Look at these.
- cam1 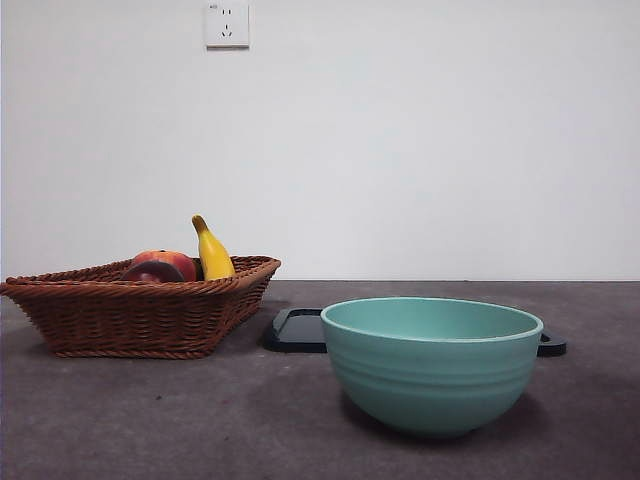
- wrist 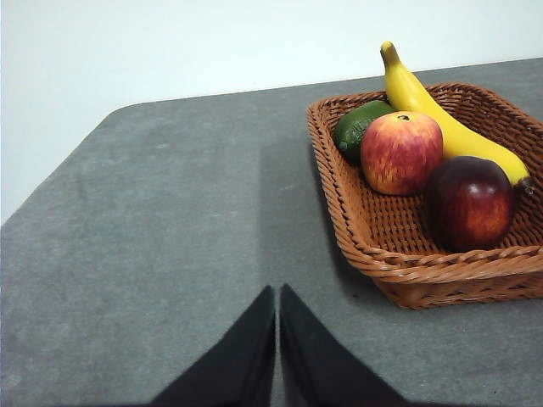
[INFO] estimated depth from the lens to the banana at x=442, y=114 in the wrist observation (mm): 375
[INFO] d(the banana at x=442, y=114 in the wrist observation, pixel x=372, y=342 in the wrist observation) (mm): 241
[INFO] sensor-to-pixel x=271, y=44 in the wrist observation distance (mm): 669
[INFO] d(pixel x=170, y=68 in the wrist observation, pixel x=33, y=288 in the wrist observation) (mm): 478
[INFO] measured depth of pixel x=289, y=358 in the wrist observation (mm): 100
